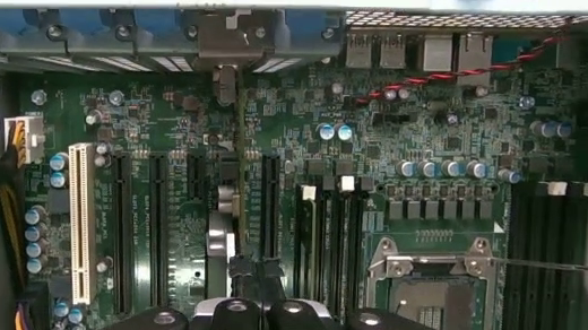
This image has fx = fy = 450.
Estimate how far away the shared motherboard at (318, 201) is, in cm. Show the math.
Physical size ≈ 27.5 cm
Edges: (26, 198), (511, 203)
Size in the image = √((511 - 26)² + (203 - 198)²) = 485 px
Distance from the camera = focal length · physical size / size in the image = 450 · 27.5 / 485 = 25.5 cm
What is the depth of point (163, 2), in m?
0.092
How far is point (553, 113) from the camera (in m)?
0.251
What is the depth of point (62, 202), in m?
0.240
